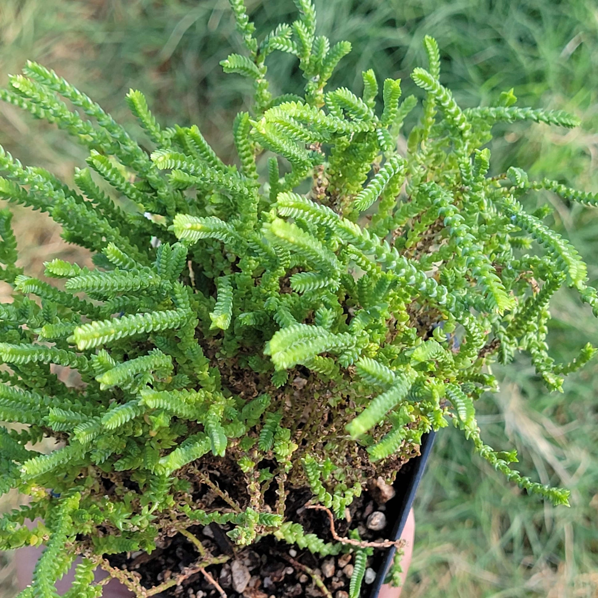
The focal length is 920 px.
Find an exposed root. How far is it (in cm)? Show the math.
Position in the image: (349, 539)
Endpoints: (305, 507), (398, 548)
Apparent size = √((398 − 305)² + (548 − 507)²) = 102 px
Physical size ≈ 2.4 cm
Depth = focal length × physical size / apparent size = 920 × 2.4 / 102 = 21.6 cm
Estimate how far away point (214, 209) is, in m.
0.219
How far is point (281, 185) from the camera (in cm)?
21.1
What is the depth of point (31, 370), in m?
0.205
